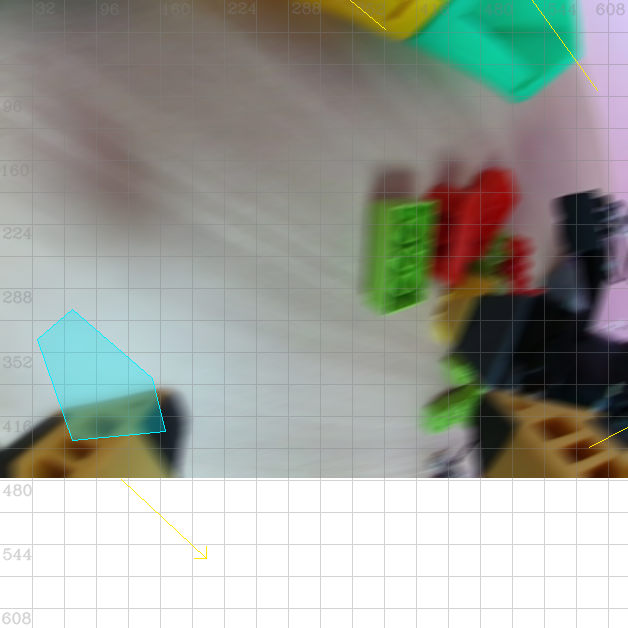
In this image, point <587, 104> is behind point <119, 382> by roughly 0.206 m.
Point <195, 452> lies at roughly 0.182 m from the camera.
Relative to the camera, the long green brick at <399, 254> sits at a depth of 0.190 m.
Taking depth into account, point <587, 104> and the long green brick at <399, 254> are 0.433 m apart.
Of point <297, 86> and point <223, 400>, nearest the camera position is point <297, 86>.
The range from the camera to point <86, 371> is 0.138 m.
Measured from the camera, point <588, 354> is 0.147 m away.
